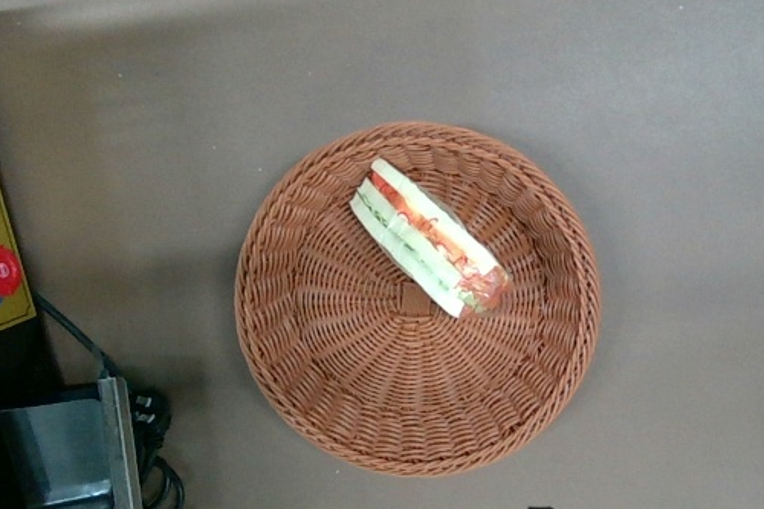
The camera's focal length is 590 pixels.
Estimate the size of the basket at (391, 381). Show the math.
Real size ≈ 29.1 cm
Edge pixels: (236, 298), (599, 298)
Size in the image = 599 − 236 = 363 px
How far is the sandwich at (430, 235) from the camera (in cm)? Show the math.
Real size ≈ 5.3 cm
Edge pixels: (399, 267), (452, 214)
Size in the image = √((452 − 399)² + (267 − 214)²) = 75 px
Depth = focal length × real size ÷ size in the image = 590 × 5.3 ÷ 75 = 41.7 cm
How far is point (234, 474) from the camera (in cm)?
56.8
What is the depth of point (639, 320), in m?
0.531
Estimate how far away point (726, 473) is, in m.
0.562
